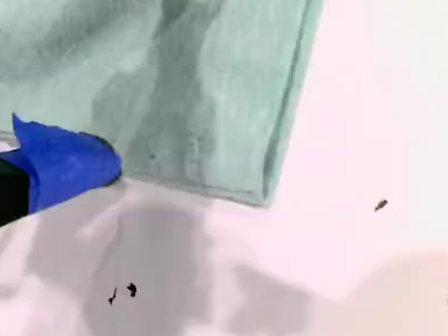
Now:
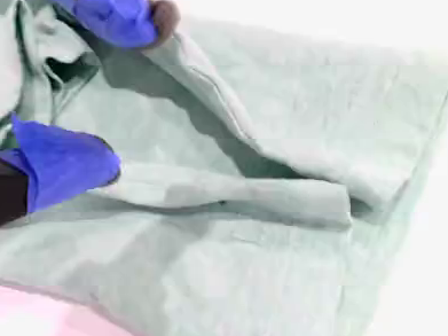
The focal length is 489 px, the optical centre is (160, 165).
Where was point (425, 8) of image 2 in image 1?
out of view
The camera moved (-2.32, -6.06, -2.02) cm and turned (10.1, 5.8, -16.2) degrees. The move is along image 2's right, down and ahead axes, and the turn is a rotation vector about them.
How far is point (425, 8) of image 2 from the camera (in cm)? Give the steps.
In image 1: out of view, so can't triangulate
Depth ~ 17.6 cm
